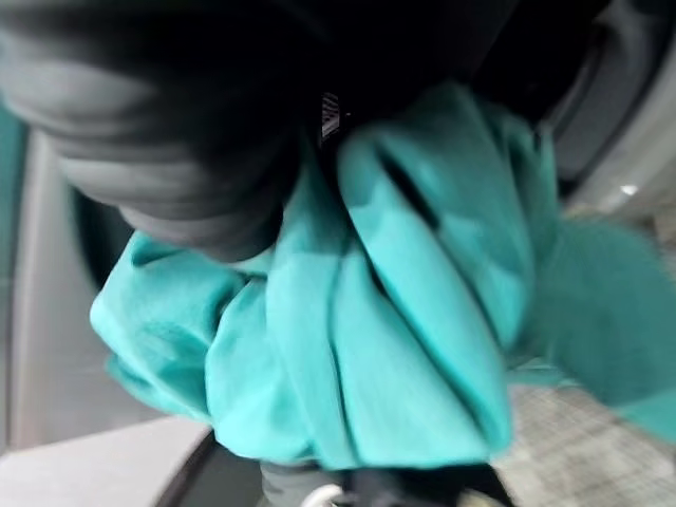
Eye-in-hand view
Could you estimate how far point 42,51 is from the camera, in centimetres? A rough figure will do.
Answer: 4
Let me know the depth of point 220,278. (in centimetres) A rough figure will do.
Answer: 9
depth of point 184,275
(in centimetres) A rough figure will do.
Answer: 9
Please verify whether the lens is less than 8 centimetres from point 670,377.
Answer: no
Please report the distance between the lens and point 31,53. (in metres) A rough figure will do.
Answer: 0.04
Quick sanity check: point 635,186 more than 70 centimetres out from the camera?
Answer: no
